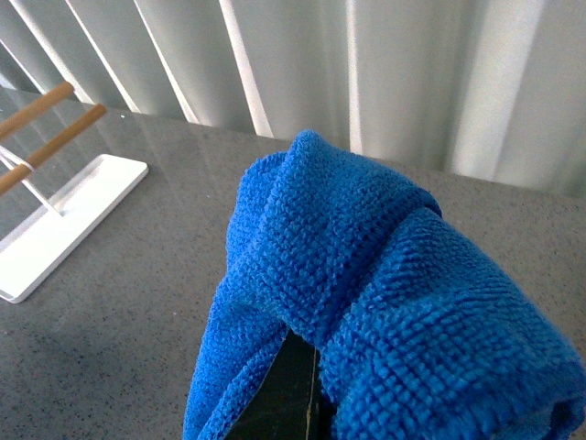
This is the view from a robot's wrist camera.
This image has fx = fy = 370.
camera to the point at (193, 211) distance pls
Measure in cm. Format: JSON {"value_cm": 47.8}
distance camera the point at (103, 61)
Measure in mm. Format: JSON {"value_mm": 634}
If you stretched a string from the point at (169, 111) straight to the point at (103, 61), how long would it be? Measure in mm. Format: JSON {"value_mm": 138}
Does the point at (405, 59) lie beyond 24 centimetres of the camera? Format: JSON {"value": true}
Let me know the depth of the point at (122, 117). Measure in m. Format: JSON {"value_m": 0.702}
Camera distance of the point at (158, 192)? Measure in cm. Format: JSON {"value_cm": 51.9}
